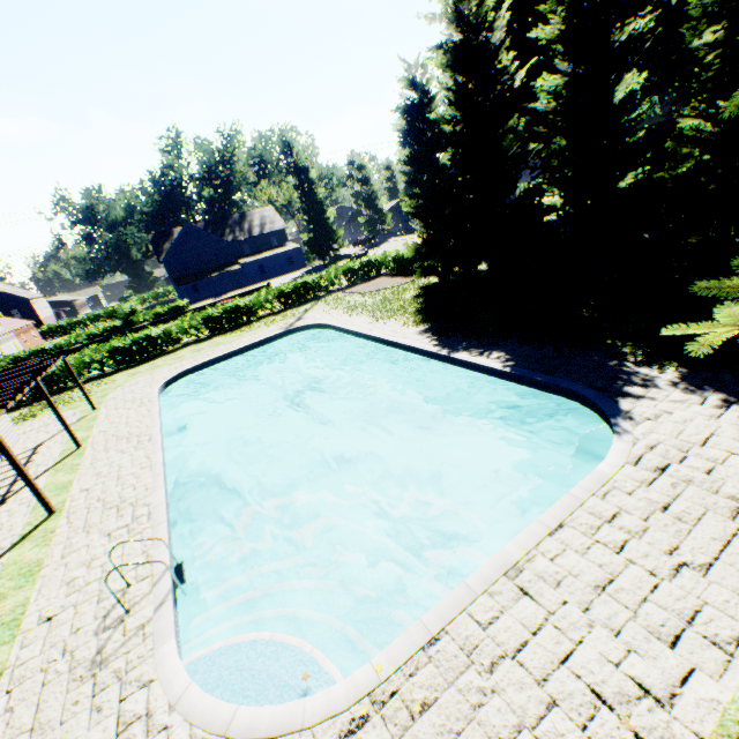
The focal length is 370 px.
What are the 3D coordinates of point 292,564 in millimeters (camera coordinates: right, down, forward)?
(-1718, 4352, 8266)

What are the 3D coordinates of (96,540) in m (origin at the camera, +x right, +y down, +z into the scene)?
(-6.44, 4.05, 8.72)

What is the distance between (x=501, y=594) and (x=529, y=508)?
416 cm

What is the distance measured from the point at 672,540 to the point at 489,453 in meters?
6.01

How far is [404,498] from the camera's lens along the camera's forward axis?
10.5 m

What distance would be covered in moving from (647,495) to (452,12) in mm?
20400

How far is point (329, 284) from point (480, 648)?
102 ft

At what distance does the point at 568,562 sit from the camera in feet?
17.6

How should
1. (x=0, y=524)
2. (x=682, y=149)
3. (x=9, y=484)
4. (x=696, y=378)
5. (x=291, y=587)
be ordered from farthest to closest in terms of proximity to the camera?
(x=9, y=484) → (x=682, y=149) → (x=0, y=524) → (x=696, y=378) → (x=291, y=587)

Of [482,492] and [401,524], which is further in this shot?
[482,492]

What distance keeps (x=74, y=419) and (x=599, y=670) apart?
2172 centimetres

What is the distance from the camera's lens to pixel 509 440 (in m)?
11.5

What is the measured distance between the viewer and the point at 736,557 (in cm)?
488

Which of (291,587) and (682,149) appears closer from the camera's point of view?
(291,587)

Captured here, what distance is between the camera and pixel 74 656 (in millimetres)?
6062

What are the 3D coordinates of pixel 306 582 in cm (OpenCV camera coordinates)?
(-122, 413, 717)

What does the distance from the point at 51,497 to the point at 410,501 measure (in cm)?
1092

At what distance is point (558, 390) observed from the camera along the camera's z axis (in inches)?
387

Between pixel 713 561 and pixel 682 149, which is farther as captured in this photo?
pixel 682 149

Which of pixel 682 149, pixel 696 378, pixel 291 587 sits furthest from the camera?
pixel 682 149

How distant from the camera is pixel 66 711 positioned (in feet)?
17.3

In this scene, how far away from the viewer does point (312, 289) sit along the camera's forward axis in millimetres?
31594

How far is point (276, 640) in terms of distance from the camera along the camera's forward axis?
555cm
